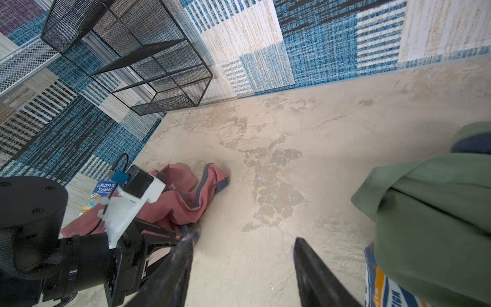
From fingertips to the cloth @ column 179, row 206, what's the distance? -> 27.6 centimeters
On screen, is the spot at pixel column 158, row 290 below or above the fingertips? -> below
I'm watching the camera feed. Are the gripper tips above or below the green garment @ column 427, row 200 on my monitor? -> below
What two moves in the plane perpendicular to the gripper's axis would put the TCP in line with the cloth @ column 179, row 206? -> left: 12.0 centimeters; down: 15.4 centimeters
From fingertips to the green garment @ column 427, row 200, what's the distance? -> 13.4 centimeters
